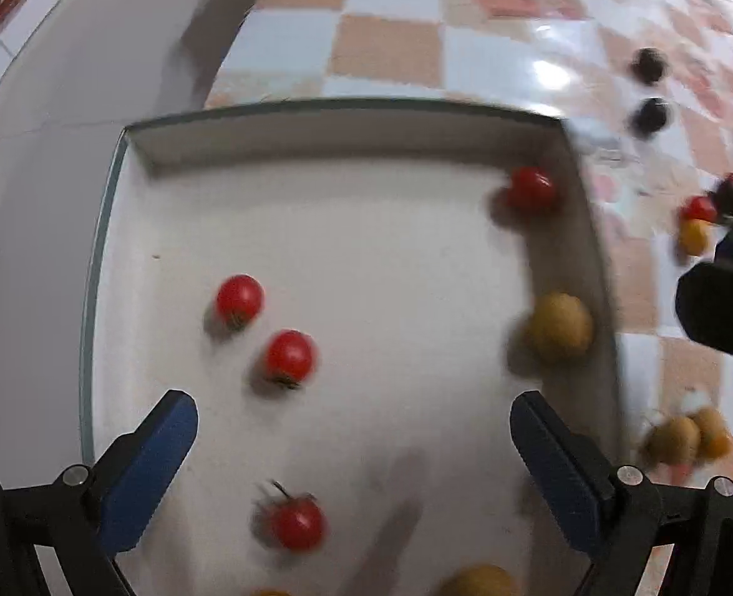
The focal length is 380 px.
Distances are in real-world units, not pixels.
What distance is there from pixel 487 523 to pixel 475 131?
174mm

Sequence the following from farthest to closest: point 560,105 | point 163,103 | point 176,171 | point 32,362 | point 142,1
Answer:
point 142,1 → point 163,103 → point 32,362 → point 560,105 → point 176,171

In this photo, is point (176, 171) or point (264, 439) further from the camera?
point (176, 171)

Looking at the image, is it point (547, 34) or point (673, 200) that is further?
point (547, 34)

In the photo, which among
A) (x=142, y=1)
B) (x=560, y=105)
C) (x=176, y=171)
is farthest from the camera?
(x=142, y=1)

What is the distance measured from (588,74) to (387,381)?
0.24 meters

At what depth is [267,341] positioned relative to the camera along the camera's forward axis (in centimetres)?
15.4

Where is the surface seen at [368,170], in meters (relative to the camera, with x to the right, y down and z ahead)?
(0.001, -0.059, 0.172)

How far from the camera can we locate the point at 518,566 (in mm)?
135

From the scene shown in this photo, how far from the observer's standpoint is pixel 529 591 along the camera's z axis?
13.2cm

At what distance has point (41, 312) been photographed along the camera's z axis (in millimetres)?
705

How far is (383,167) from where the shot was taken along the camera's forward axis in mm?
173

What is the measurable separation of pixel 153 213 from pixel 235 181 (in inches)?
1.76

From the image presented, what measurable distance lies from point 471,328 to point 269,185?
110mm

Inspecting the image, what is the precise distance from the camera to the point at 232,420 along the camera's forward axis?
0.15m

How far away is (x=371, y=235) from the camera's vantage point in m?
0.17

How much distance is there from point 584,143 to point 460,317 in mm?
134

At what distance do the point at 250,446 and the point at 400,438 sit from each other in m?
0.06

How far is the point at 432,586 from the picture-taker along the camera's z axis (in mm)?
132

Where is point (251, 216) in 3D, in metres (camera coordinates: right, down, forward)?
(-0.052, -0.036, 0.165)

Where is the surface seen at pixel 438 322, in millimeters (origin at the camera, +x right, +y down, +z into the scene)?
(30, 10, 158)

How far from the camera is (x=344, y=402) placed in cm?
14.9

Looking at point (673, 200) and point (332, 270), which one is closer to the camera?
point (332, 270)
